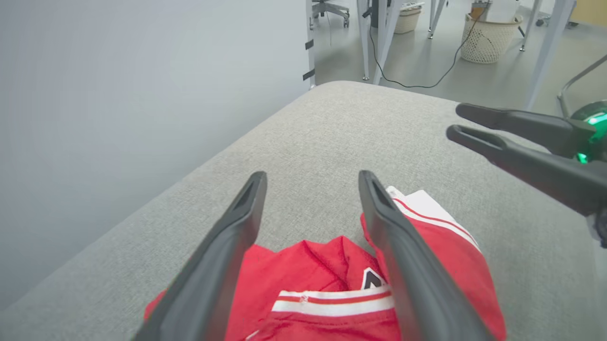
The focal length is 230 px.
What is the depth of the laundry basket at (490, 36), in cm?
178.4
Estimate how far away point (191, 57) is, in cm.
47.1
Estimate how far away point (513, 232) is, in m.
0.241
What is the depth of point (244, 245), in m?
0.078
